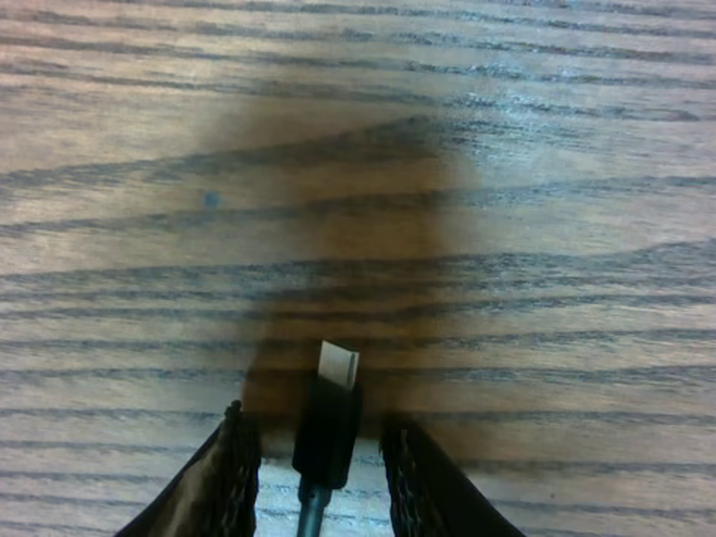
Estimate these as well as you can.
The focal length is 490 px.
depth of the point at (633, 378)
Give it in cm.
9
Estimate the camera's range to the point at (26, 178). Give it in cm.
9
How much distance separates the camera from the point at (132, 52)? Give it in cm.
9
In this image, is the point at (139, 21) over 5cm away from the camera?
Yes
